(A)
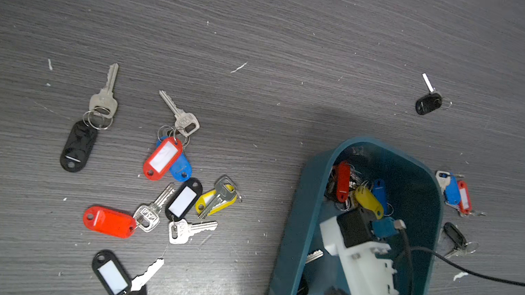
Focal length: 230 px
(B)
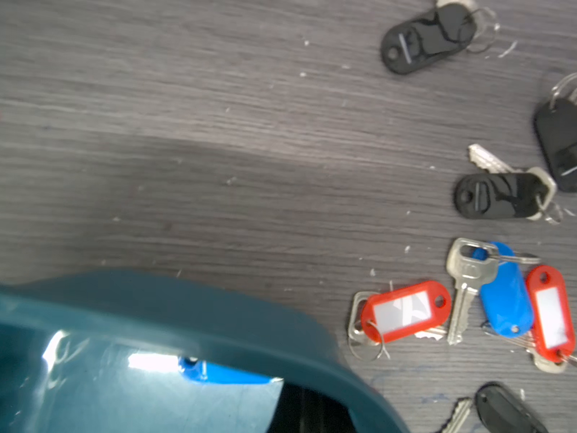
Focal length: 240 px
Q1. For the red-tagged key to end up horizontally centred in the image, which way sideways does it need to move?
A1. Left

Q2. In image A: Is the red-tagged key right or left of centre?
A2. Left

